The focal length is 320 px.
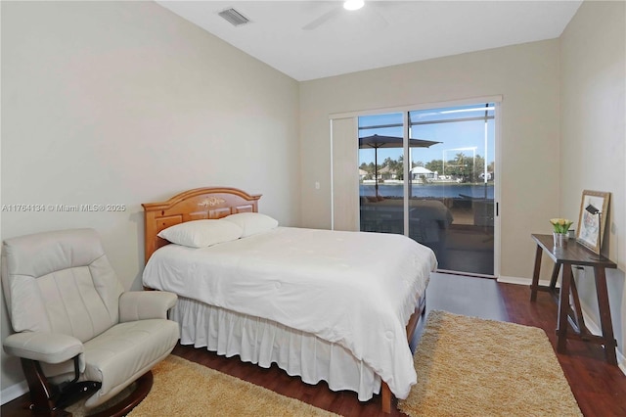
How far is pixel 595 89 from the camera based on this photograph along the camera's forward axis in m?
2.75

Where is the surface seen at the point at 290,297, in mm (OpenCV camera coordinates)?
(-140, 562, 2010)

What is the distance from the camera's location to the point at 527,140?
3.93 m

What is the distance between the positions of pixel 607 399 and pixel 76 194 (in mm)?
3765

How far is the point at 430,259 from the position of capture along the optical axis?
2957 mm

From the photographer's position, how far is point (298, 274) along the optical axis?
80.4 inches

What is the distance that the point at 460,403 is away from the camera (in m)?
1.87

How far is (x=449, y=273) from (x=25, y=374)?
4.45 m

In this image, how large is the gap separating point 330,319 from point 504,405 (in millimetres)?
1131

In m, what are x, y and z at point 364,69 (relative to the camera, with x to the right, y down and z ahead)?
(0.77, -2.08, 4.72)

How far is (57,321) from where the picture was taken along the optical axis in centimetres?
191

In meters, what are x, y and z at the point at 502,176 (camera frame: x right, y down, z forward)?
(2.45, -0.41, 4.10)

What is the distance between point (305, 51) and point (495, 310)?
3.71 metres

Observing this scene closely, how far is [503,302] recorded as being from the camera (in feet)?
11.2

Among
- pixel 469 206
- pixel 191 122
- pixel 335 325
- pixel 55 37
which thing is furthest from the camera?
pixel 469 206

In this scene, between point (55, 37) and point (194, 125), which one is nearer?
point (55, 37)

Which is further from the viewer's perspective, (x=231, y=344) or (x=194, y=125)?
(x=194, y=125)

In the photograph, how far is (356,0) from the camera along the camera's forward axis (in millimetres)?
2539

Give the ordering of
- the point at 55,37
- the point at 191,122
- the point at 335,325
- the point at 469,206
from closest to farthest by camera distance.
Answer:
the point at 335,325 < the point at 55,37 < the point at 191,122 < the point at 469,206

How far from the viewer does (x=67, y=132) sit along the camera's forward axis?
2281 mm

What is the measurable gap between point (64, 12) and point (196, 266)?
2061 millimetres

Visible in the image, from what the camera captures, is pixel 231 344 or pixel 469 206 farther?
pixel 469 206

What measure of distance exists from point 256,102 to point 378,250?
2.82m
